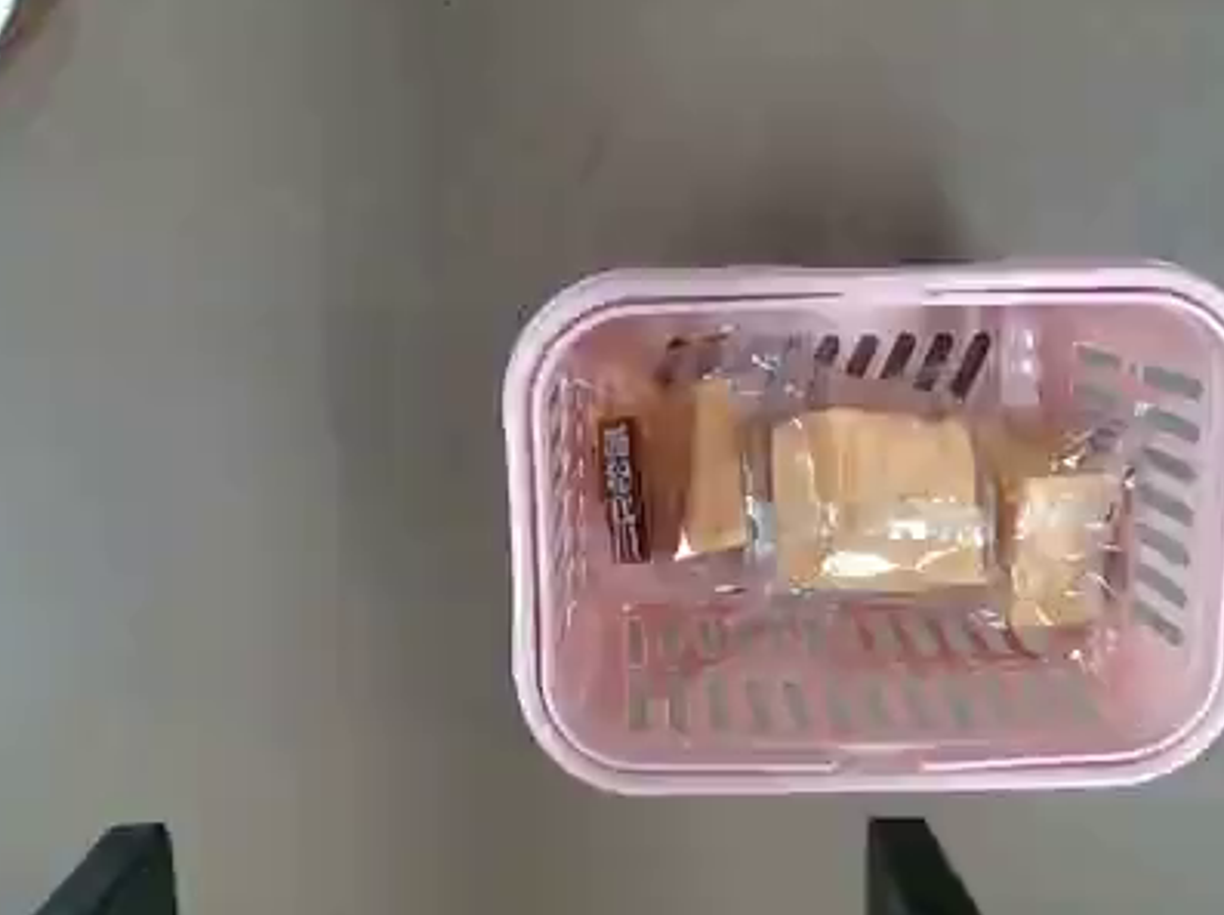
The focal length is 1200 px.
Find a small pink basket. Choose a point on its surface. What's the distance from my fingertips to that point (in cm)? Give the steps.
Where the fingertips would meet: pixel (530, 826), depth: about 15.6 cm
Small pink basket: pixel (636, 694), depth: about 52.3 cm
Forward = object depth - fingertip depth = 52.3 - 15.6 = 36.7 cm
Right of the fingertips: about 2.6 cm
Down from the fingertips: about 7.1 cm
Distance = sqrt(forward^2 + right^2 + down^2) = sqrt(36.7^2 + 2.6^2 + 7.1^2) = 37.5 cm
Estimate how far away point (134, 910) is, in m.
0.13
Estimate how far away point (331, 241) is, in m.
0.57
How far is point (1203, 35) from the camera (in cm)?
54.0
